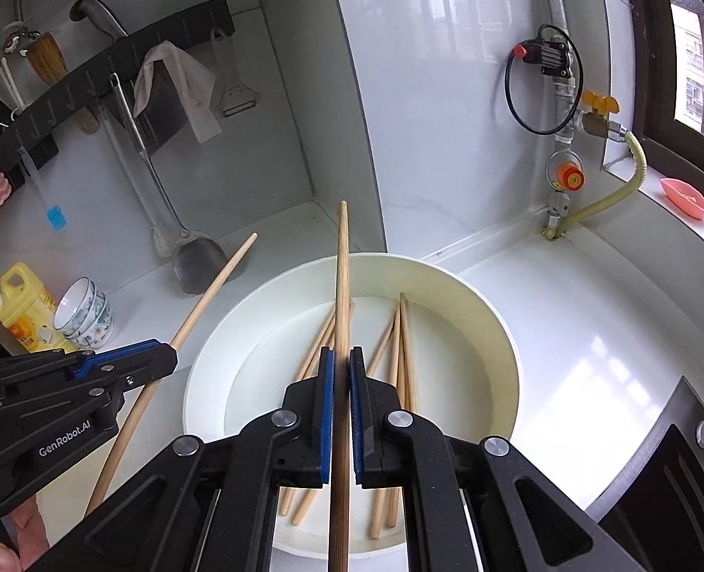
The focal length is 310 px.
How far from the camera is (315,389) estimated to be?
96 mm

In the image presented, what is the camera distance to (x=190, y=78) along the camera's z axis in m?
0.281

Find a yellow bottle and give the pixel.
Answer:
[23,307]

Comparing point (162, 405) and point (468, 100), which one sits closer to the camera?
point (468, 100)

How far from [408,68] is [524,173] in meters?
0.235

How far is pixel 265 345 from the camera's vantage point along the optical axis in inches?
13.19

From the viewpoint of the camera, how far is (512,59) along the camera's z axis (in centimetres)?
23.8

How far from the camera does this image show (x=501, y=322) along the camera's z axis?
235 mm

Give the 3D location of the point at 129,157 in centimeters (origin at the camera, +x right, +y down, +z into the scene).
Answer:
(-34.3, -20.2, 35.8)

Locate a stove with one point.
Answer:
(674, 471)

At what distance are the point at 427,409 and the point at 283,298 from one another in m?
0.194

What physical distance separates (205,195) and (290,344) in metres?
0.307

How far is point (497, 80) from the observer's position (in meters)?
0.257

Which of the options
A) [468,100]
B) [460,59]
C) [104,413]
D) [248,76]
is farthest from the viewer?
[248,76]

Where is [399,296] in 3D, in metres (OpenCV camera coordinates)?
(0.054, 0.012, 0.346)

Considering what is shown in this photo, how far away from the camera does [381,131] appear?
0.253 m

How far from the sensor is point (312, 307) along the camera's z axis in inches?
14.28

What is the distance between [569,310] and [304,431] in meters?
0.369

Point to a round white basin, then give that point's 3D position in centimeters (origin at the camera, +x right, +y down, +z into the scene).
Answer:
[497,337], at (12.5, 4.4, 24.2)
